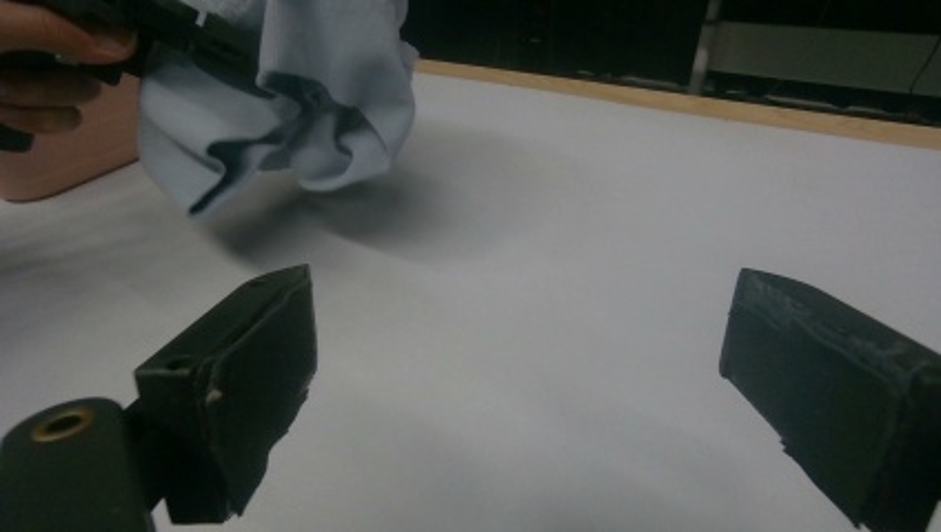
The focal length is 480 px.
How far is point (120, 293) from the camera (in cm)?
26.8
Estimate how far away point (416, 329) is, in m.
0.234
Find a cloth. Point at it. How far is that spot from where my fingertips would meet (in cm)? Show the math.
Where the fingertips would meet: at (507, 293), depth ≈ 11.2 cm
Cloth: at (223, 134), depth ≈ 22.8 cm
Ahead = object depth - fingertip depth = 22.8 - 11.2 = 11.6 cm
Right of the fingertips ≈ -12.6 cm
Down from the fingertips ≈ -6.9 cm
Total distance = √(ahead² + right² + down²) = √(11.6² + (-12.6)² + (-6.9)²) = 18.5 cm
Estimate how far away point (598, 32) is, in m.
1.939
